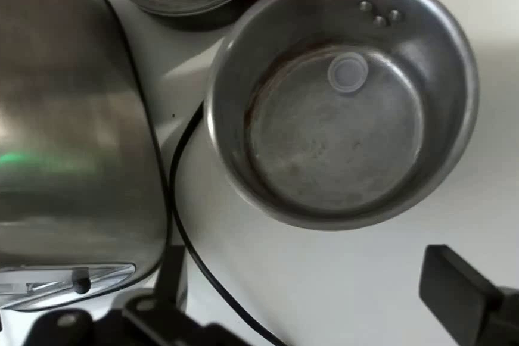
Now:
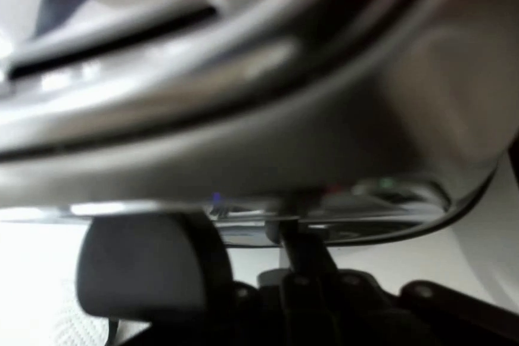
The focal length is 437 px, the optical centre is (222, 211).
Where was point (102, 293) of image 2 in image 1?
out of view
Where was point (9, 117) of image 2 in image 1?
out of view
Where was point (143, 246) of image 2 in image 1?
out of view
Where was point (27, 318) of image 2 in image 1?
out of view
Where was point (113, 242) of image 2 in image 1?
out of view
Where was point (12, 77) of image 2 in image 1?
out of view
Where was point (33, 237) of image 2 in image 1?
out of view
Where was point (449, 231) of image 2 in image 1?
hidden
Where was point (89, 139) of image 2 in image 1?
out of view
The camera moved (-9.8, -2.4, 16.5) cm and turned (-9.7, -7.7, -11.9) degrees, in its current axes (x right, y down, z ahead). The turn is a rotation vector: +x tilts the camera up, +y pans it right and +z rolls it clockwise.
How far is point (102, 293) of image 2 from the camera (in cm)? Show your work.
Same point in image 1: out of view, so can't triangulate
Depth ≈ 9.8 cm
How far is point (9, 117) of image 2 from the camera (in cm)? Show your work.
Same point in image 1: out of view, so can't triangulate
Depth ≈ 5.3 cm
